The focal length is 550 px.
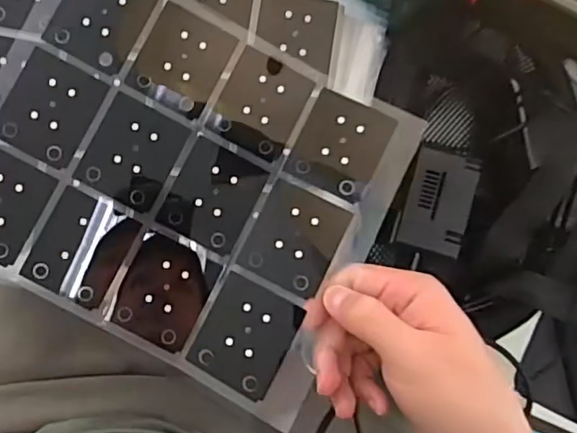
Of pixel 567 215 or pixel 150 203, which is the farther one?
pixel 567 215

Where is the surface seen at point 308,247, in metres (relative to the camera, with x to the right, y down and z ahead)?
(0.011, 0.020, 0.366)

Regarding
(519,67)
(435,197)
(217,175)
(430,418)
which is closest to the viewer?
(430,418)

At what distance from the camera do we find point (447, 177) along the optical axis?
0.416m

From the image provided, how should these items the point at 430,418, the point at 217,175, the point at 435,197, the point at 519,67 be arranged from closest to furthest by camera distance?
the point at 430,418 → the point at 217,175 → the point at 435,197 → the point at 519,67

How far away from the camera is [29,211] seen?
1.084ft

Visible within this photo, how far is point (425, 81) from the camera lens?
0.482 metres

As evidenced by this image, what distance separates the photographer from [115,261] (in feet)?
1.136

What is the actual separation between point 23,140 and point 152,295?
0.131 m

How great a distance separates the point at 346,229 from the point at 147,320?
14.2cm

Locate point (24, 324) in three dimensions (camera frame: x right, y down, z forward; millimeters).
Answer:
(-231, 95, 455)

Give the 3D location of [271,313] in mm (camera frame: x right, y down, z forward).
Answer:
(-13, 61, 359)

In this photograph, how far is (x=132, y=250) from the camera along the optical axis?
0.349m

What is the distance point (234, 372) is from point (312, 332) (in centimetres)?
5.6

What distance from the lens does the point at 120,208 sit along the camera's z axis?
345mm

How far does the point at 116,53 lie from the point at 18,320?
25.8 cm

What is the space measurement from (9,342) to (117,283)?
0.182 meters

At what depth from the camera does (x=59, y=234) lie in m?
0.336

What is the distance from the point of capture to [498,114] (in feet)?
1.539

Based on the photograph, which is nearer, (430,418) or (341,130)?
(430,418)

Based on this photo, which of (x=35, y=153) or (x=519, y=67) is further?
(x=519, y=67)

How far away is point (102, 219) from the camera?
13.49 inches

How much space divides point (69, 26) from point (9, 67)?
0.048 meters
